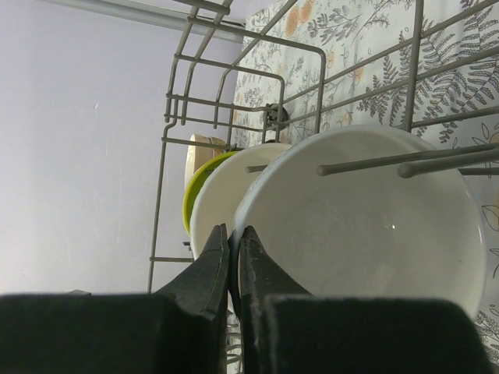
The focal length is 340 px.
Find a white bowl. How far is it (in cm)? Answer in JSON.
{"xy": [371, 234], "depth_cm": 17.9}
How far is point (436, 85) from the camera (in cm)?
22.9
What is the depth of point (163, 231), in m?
0.810
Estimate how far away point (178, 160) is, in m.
0.770
